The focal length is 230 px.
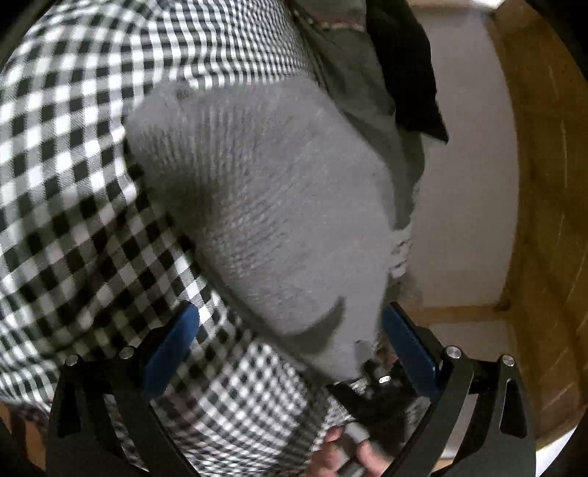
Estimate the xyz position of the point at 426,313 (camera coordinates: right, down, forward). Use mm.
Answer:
(1013, 516, 1418)

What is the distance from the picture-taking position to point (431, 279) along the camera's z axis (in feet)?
4.34

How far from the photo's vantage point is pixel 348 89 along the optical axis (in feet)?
1.14

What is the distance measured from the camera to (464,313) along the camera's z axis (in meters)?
1.22

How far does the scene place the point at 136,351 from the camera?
0.06 meters

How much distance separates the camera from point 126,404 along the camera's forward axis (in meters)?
0.04

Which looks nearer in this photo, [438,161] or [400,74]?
[400,74]

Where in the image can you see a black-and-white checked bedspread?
[66,176]

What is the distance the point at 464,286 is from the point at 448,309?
0.23 m

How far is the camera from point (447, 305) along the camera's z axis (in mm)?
1352

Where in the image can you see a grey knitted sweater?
(272, 206)

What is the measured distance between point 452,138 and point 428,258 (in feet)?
2.51

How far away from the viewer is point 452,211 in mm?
1070

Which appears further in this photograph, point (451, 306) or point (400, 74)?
point (451, 306)

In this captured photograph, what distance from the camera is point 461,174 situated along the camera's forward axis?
944mm

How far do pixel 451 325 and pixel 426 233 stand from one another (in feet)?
2.33

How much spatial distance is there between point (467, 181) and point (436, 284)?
2.407 ft

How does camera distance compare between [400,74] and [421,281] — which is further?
[421,281]

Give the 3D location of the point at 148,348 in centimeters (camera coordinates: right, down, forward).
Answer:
(-5.3, 3.9, 6.5)
